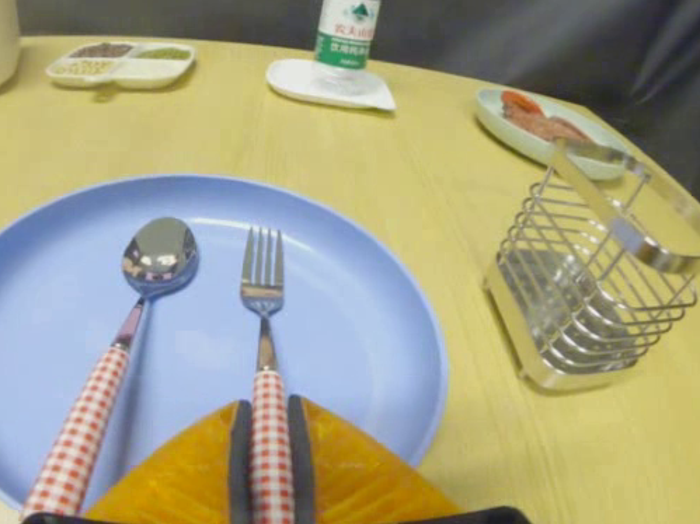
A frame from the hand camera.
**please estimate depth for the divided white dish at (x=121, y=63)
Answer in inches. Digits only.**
16.3

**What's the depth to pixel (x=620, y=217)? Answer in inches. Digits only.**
6.1

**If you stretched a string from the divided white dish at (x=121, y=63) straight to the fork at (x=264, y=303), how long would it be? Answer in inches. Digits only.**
15.7

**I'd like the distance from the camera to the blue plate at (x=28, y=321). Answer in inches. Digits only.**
6.5

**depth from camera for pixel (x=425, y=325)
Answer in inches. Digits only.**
7.6

